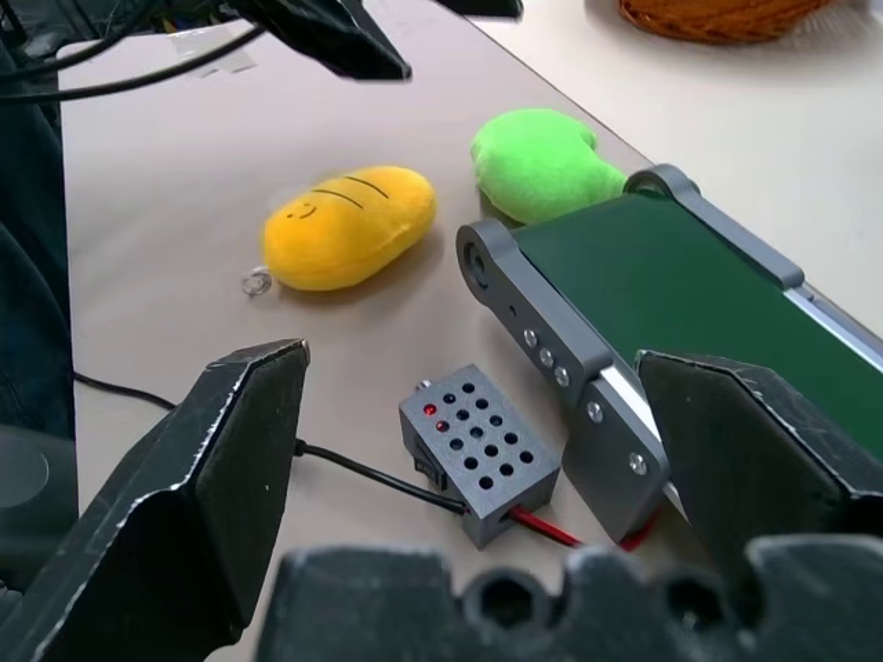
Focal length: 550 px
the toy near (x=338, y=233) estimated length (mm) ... 106
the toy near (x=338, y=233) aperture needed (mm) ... 62
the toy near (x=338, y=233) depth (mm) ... 292
